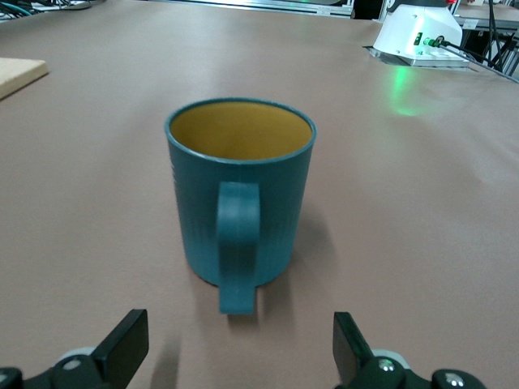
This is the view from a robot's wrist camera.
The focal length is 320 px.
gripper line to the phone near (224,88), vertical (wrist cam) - phone not visible
flat strap handle pixel - (238,243)
